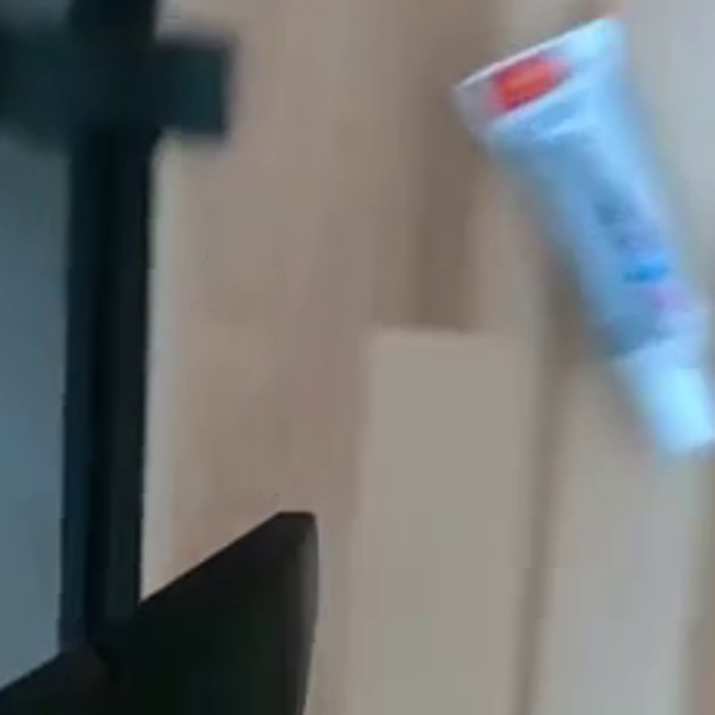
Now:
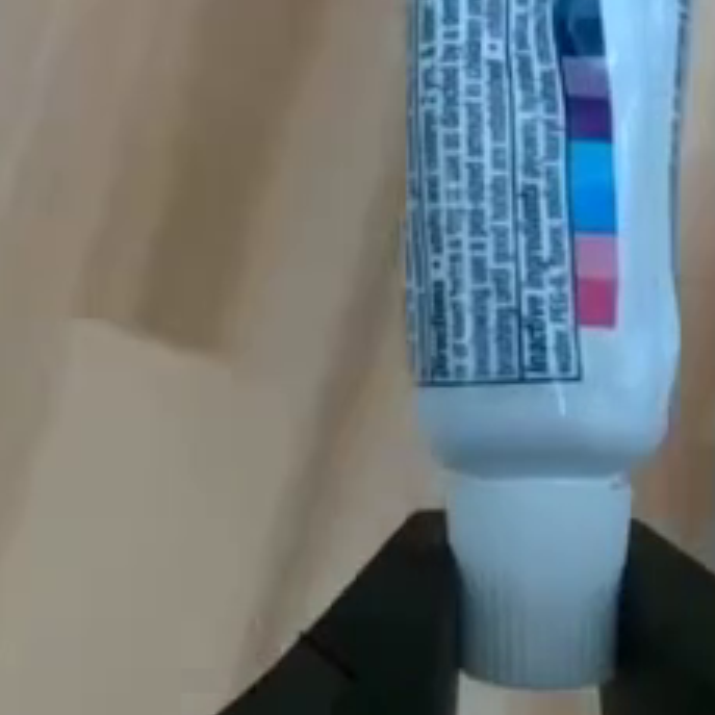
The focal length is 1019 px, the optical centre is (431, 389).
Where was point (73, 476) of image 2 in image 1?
[390, 431]
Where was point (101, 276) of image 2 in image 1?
[383, 297]
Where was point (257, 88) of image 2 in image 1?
[461, 156]
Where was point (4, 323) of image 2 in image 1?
[322, 343]
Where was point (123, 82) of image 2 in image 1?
[371, 171]
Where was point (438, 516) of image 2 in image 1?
on the gripper
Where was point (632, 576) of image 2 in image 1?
on the gripper
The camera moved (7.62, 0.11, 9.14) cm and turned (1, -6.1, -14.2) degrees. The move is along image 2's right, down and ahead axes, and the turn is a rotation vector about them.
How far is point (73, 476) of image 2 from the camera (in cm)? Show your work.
Same point in image 1: (390, 431)
Lens distortion: small
Corrected for the turn = (390, 431) rotated by (-1, 6.1, 14.2) degrees = (486, 451)
Parallax in x = 486 − 73 = 413 px
Pixels from centre = 486 − 431 = 55 px
Depth = (focal length × move right − pixels from centre × move ahead) / parallax = (1019 × 7.62 − 55 × 9.14) / 413 = (7764.78 − 502.7) / 413 = 7262.08 / 413 = 17.6 cm
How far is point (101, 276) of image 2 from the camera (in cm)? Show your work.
Same point in image 1: (383, 297)
Lens distortion: small
Corrected for the turn = (383, 297) rotated by (-1, 6.1, 14.2) degrees = (512, 319)
Parallax in x = 512 − 101 = 411 px
Pixels from centre = 512 − 431 = 81 px
Depth = (focal length × move right − pixels from centre × move ahead) / parallax = (1019 × 7.62 − 81 × 9.14) / 411 = (7764.78 − 740.34) / 411 = 7024.44 / 411 = 17.1 cm
